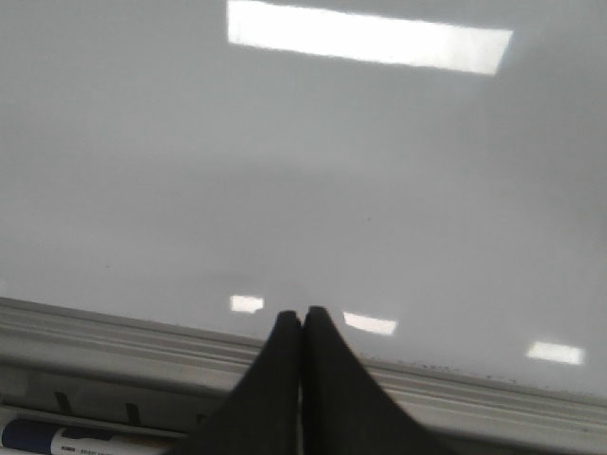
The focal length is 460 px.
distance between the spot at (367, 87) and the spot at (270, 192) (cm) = 5.9
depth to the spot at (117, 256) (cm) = 20.7
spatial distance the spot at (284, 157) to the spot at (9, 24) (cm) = 11.5
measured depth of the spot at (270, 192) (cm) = 19.8
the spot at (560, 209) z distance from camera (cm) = 19.6
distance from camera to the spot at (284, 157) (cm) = 19.4
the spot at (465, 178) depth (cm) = 19.3
